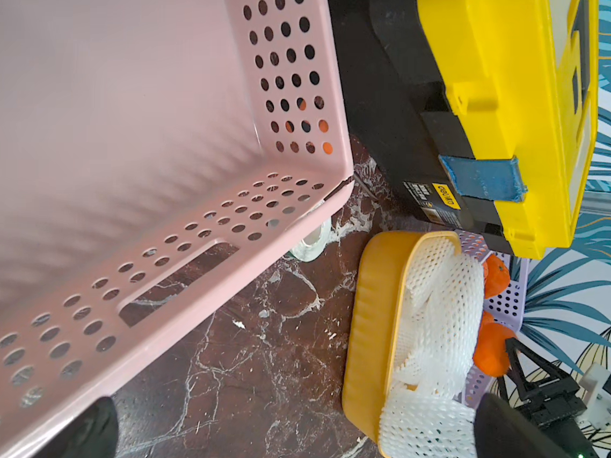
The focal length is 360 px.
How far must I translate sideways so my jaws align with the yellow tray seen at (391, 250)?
104 millimetres right
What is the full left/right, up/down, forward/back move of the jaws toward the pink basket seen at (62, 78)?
122 millimetres left / 59 millimetres up / 135 millimetres forward
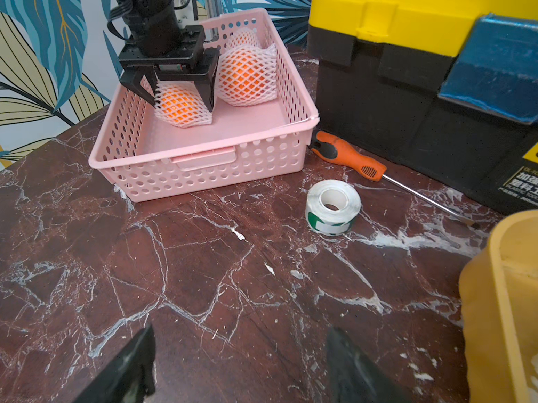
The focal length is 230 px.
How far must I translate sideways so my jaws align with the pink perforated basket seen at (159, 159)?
85 millimetres left
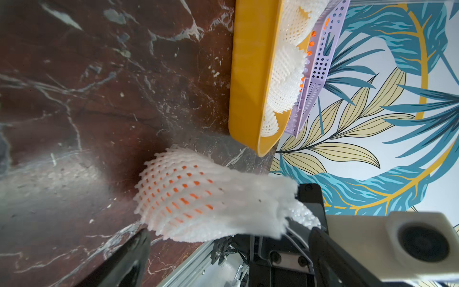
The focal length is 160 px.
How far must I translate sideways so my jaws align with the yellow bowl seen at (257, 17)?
31 millimetres right
